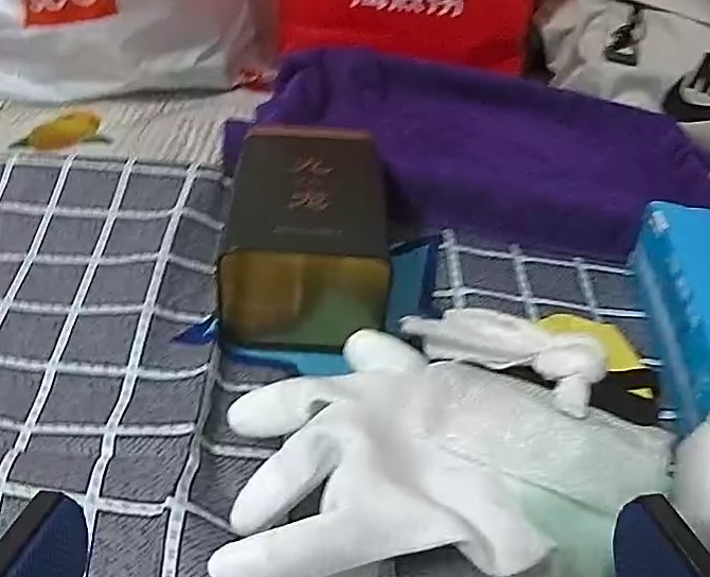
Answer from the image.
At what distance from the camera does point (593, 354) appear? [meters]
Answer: Point (593, 354) sits about 0.264 m away.
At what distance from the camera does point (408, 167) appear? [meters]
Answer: Point (408, 167) sits about 0.394 m away.
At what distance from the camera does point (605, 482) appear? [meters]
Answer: Point (605, 482) sits about 0.222 m away.
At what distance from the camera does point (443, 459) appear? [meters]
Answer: Point (443, 459) sits about 0.228 m away.
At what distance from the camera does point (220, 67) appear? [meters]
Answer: Point (220, 67) sits about 0.526 m away.
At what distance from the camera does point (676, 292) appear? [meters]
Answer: Point (676, 292) sits about 0.321 m away.
